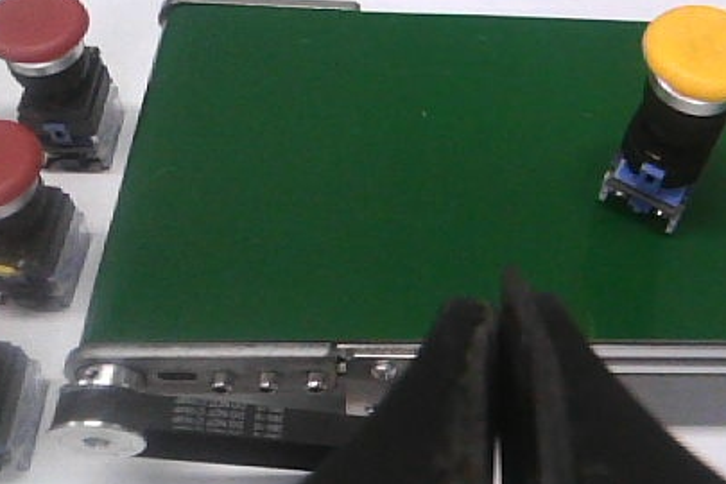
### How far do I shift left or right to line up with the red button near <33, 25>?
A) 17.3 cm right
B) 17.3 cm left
B

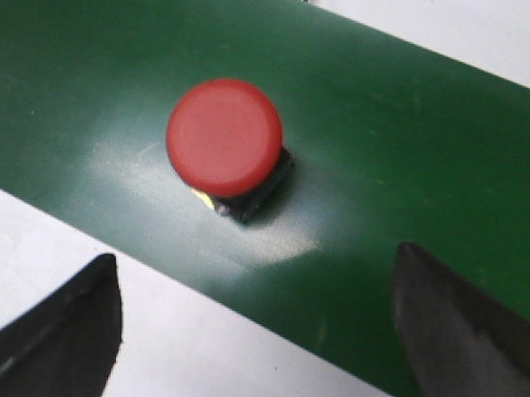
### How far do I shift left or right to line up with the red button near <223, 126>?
1.1 cm left

